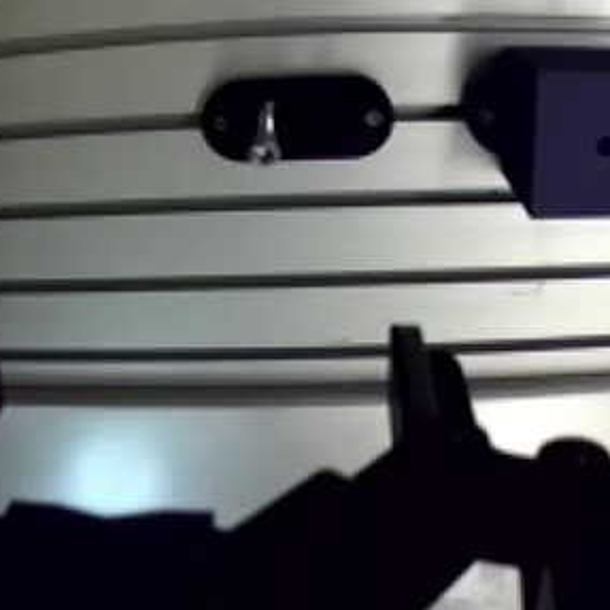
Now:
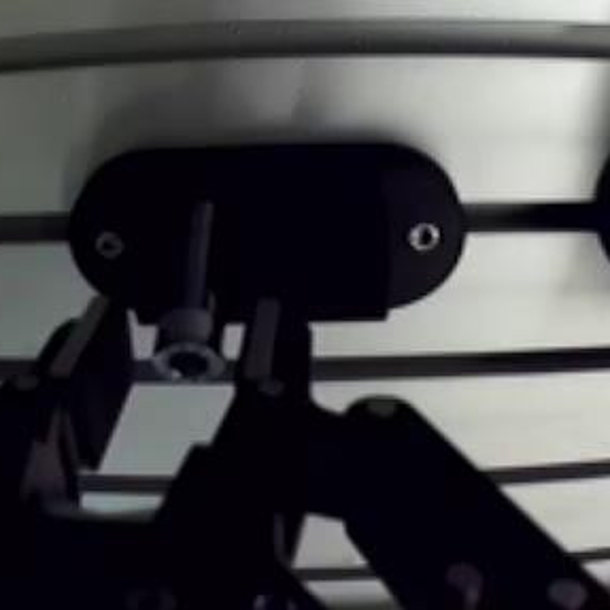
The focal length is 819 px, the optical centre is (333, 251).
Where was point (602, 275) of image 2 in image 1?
[471, 146]
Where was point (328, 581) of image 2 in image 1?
[331, 359]
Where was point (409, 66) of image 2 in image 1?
[362, 37]
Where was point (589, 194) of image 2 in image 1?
[457, 101]
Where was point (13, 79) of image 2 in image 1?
[174, 44]
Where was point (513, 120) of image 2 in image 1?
[414, 62]
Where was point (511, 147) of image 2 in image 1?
[414, 76]
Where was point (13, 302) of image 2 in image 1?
[162, 165]
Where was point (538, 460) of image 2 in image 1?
[451, 265]
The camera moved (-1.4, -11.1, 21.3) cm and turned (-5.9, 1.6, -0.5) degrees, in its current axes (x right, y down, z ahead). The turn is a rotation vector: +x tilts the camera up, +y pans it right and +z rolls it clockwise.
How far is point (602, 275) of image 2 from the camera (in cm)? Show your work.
In image 1: (471, 146)
Lens distortion: too large to triangulate
Estimated depth ≈ 23.0 cm
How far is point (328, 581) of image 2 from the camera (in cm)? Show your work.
In image 1: (331, 359)
Lens distortion: too large to triangulate
Estimated depth ≈ 29.4 cm
